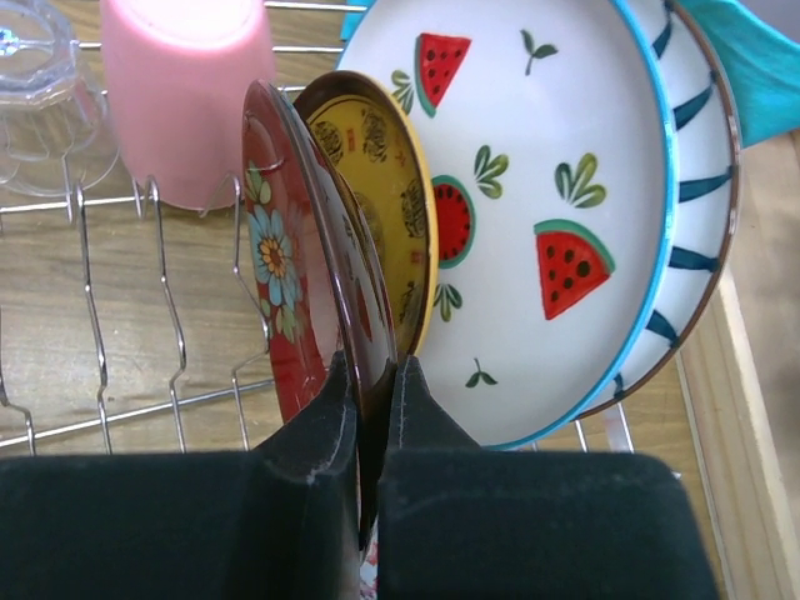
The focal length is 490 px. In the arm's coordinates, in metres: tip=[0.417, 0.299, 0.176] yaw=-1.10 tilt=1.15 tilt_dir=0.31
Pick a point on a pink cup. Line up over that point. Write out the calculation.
Pink cup: pixel (181, 59)
Going straight down, the gripper lands at: (308, 397)
Gap right in the image ≈ -0.069 m
Gap up in the image ≈ 0.111 m
Image right, in the arm's axes = (cos(yaw), sin(yaw)) = (cos(-1.10), sin(-1.10)) = (0.454, -0.891)
Image up, in the arm's axes = (-sin(yaw), cos(yaw)) = (0.891, 0.454)
Move = gap right × image right + gap up × image up = -0.069 × (0.454, -0.891) + 0.111 × (0.891, 0.454) = (0.068, 0.112) m
New position = tip + move = (0.417, 0.299) + (0.068, 0.112) = (0.485, 0.411) m
Distance to move = √(0.068² + 0.112²) = 0.131 m
Lined up before moving (within 0.02 m)? 0.131 ≥ 0.02, so no
